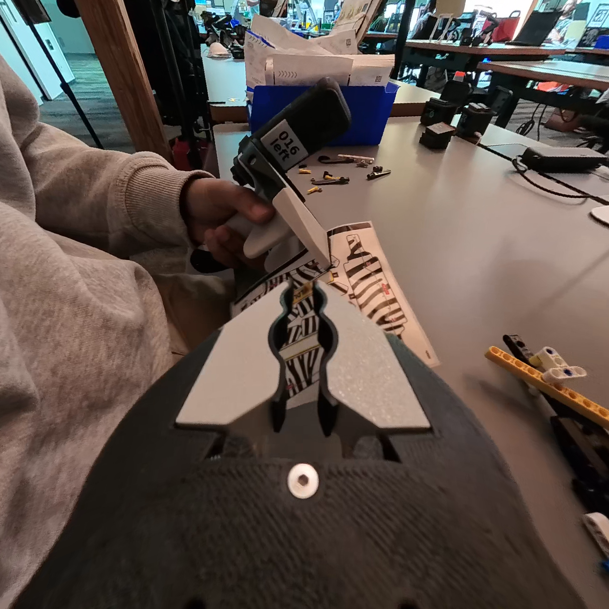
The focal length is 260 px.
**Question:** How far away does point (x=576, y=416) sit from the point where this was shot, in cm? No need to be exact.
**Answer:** 17

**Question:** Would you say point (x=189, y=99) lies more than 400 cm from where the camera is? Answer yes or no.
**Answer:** no

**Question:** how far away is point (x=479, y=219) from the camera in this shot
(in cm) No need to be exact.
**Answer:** 37

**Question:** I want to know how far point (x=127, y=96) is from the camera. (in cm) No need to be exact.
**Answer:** 141

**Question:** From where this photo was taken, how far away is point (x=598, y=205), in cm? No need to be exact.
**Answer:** 41

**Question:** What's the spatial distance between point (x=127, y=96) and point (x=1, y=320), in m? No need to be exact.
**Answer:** 1.94

